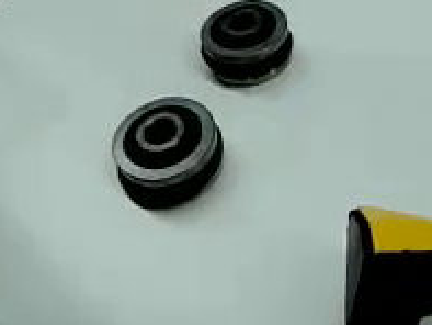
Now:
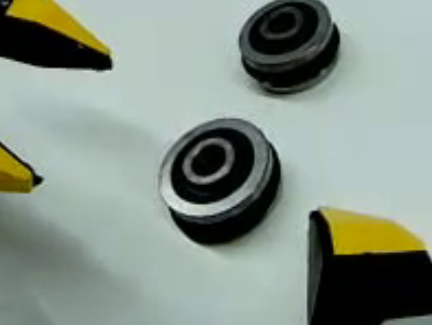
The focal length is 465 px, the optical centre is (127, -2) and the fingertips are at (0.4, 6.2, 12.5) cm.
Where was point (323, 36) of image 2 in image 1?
[278, 39]
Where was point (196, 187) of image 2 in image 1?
[146, 154]
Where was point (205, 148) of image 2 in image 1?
[157, 120]
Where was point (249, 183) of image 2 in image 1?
[194, 157]
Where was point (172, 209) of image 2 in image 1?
[121, 170]
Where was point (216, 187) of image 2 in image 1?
[164, 156]
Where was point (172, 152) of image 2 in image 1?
[127, 120]
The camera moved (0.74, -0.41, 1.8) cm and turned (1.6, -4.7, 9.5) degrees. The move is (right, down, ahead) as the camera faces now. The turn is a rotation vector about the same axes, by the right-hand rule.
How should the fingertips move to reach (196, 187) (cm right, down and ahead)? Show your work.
Same point in image 1: (146, 154)
Lens distortion: too large to triangulate
Depth ≈ 14.5 cm
Right of the camera ≈ 2.3 cm
Down from the camera ≈ 6.3 cm
From the fingertips = (right, down, depth) - fingertips = (2.3, 6.3, 14.5) - (0.4, 6.2, 12.5) = (1.9, 0.1, 2.0) cm
Would closing now pinch that exact spot? no
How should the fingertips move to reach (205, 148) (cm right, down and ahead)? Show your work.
Same point in image 1: (157, 120)
Lens distortion: too large to triangulate
Depth ≈ 15.7 cm
Right of the camera ≈ 2.8 cm
Down from the camera ≈ 5.3 cm
From the fingertips = (right, down, depth) - fingertips = (2.8, 5.3, 15.7) - (0.4, 6.2, 12.5) = (2.4, -0.9, 3.2) cm
Would closing now pinch that exact spot? no
